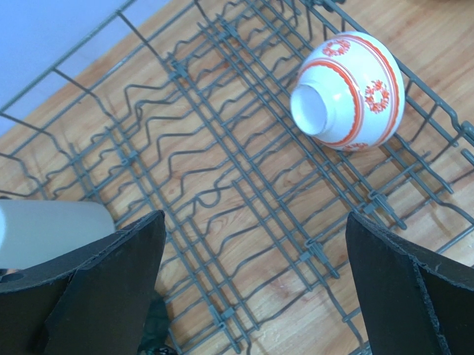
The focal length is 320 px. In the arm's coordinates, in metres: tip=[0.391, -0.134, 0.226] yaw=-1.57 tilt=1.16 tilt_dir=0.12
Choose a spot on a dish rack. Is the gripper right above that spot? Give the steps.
Dish rack: at (194, 151)
Going straight down, the gripper lands at: (306, 247)
Error right in the picture ≈ -0.130 m
Error up in the picture ≈ 0.114 m
Picture right, in the arm's axes = (cos(yaw), sin(yaw)) = (cos(-1.57), sin(-1.57)) = (0.001, -1.000)
Picture up, in the arm's axes = (-sin(yaw), cos(yaw)) = (1.000, 0.001)
Move = error right × picture right + error up × picture up = -0.130 × (0.001, -1.000) + 0.114 × (1.000, 0.001) = (0.114, 0.130) m
Target = tip + move = (0.391, -0.134) + (0.114, 0.130) = (0.505, -0.004) m
Distance to move = √(0.114² + 0.130²) = 0.173 m
Lined up (within 0.02 m)? 0.173 ≥ 0.02, so no
